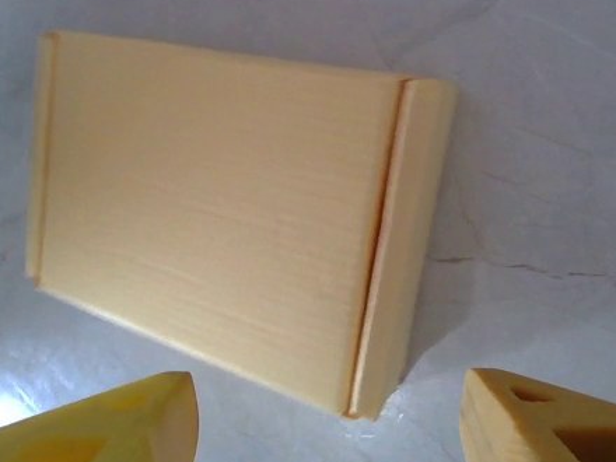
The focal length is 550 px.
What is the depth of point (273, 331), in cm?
17.3
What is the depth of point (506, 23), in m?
0.173
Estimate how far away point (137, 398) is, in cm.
8.0
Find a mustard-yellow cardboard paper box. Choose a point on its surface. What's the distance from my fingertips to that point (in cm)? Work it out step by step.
Where the fingertips would meet: pixel (327, 401), depth ≈ 9.3 cm
Mustard-yellow cardboard paper box: pixel (213, 221), depth ≈ 18.0 cm
Forward = object depth - fingertip depth = 18.0 - 9.3 = 8.7 cm
Right of the fingertips ≈ -3.6 cm
Down from the fingertips ≈ -2.6 cm
Total distance = √(forward² + right² + down²) = √(8.7² + (-3.6)² + (-2.6)²) = 9.8 cm
